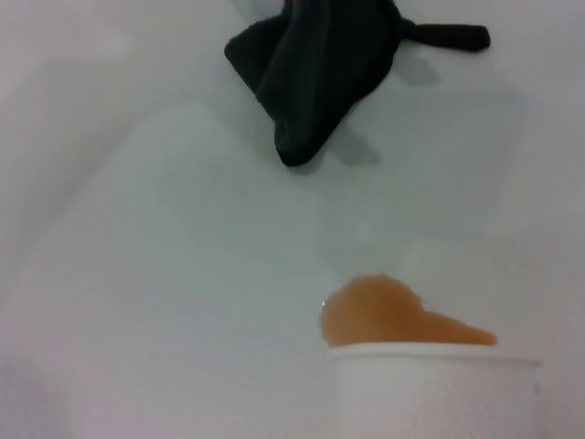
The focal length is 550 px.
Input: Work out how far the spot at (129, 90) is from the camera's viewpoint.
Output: about 30.2 cm
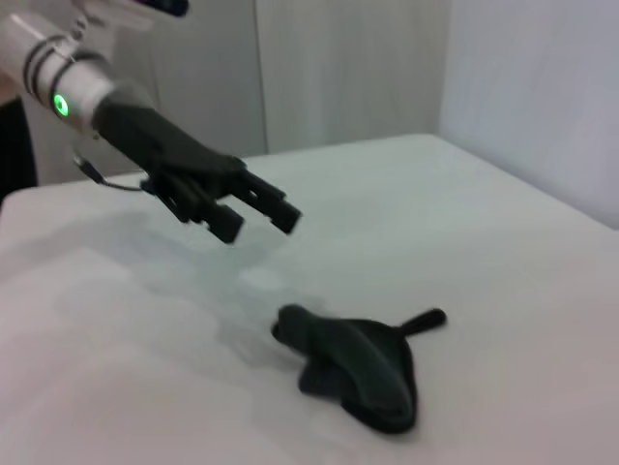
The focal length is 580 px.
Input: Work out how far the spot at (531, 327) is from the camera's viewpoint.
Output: about 45.8 cm
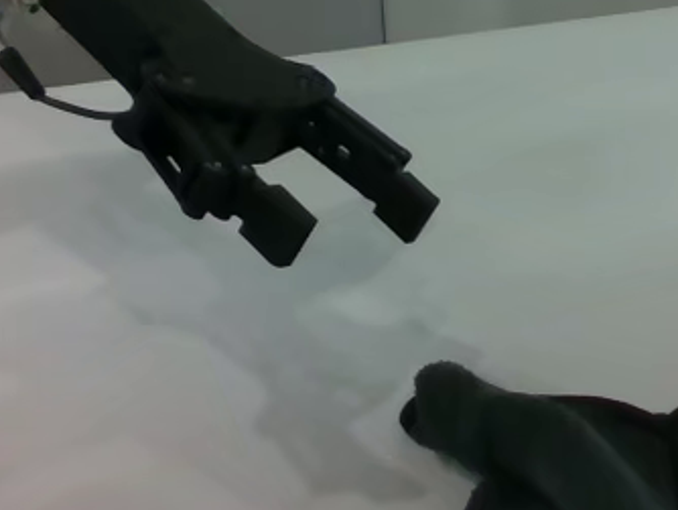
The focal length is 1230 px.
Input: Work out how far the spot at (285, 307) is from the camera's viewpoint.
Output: about 53.6 cm
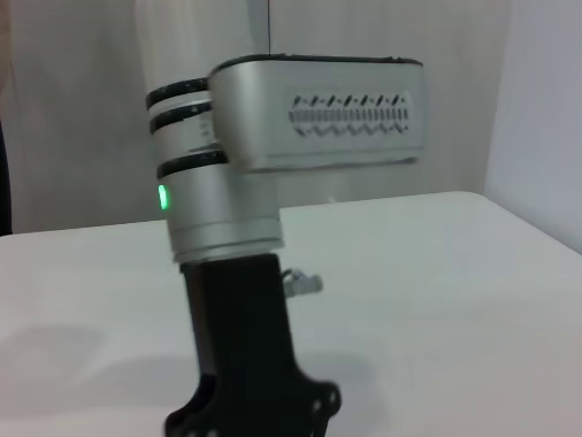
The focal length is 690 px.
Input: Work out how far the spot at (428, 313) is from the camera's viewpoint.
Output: about 60.5 cm
